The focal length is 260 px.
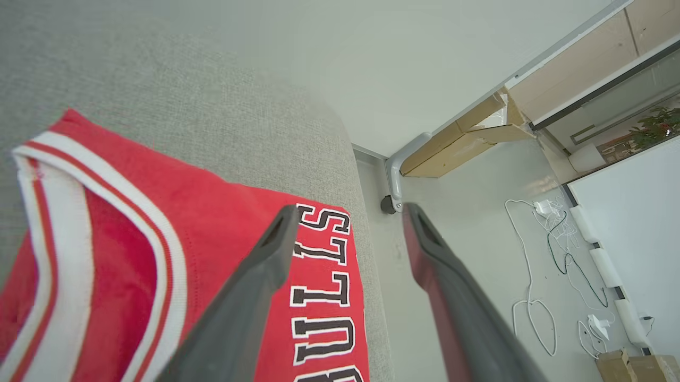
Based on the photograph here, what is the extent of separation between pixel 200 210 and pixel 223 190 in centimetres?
2.1

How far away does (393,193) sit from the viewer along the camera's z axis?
0.91 m

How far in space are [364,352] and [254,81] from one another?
0.27 metres

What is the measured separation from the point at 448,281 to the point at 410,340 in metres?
0.81

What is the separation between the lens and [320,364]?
0.556ft

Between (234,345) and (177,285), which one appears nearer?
(234,345)

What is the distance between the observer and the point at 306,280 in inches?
7.11

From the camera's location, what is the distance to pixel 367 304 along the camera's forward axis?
0.769 ft

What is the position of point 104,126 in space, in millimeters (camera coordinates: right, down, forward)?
(-148, -42, 161)

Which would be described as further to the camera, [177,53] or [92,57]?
[177,53]

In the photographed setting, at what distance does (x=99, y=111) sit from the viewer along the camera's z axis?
16.2 centimetres

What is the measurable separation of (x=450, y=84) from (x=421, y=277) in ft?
2.29

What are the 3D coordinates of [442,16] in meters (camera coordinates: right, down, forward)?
(0.197, -0.334, 0.488)

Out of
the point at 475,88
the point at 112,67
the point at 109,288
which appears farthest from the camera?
the point at 475,88

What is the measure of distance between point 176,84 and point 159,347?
18.9cm

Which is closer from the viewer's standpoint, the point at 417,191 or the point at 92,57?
the point at 92,57

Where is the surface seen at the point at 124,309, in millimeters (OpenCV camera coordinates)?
(-98, 54, 116)

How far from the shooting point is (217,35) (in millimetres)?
265

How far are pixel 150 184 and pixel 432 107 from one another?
2.441 feet

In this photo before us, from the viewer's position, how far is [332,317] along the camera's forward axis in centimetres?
18.8

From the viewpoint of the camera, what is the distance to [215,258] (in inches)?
5.78

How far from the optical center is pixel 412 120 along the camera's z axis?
78.3 centimetres

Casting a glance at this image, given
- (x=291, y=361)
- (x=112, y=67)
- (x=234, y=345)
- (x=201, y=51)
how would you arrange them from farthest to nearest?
(x=201, y=51) > (x=112, y=67) > (x=291, y=361) > (x=234, y=345)
